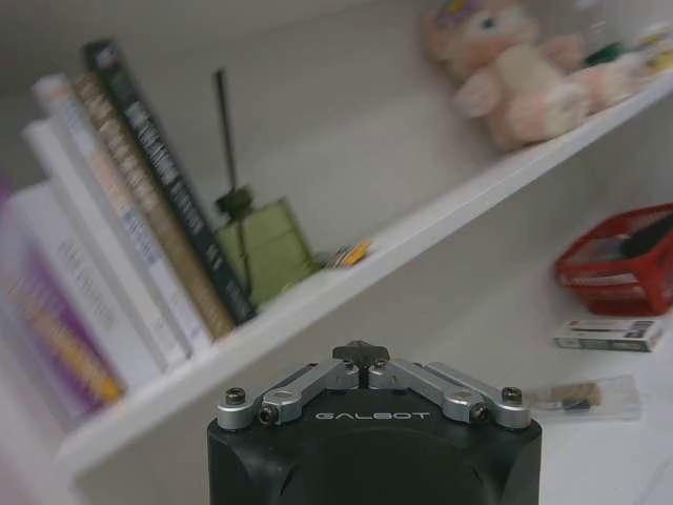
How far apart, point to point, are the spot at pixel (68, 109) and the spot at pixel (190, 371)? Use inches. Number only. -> 8.7
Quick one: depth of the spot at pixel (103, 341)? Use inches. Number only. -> 12.3
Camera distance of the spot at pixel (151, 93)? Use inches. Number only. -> 20.3
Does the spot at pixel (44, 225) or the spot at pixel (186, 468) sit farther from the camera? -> spot at pixel (186, 468)
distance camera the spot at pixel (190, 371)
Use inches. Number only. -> 11.2
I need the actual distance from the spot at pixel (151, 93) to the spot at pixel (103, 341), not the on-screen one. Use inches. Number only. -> 13.5
